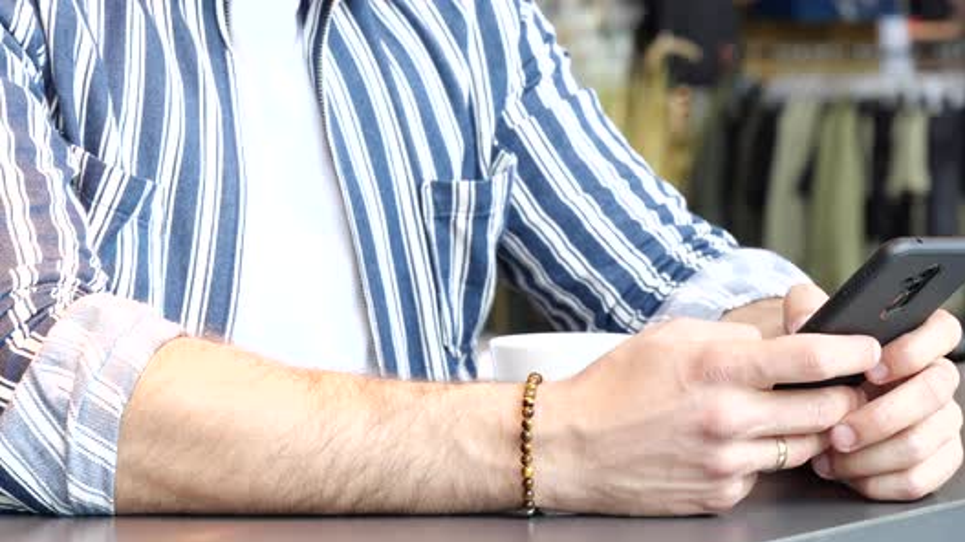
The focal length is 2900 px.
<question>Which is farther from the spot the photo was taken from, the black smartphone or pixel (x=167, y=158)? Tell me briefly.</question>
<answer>The farther one is pixel (x=167, y=158).</answer>
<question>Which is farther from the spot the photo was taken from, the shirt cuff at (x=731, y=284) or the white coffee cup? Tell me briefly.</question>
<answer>The farther one is the shirt cuff.</answer>
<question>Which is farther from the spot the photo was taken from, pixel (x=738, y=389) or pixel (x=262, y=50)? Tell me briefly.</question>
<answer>The farther one is pixel (x=262, y=50).</answer>
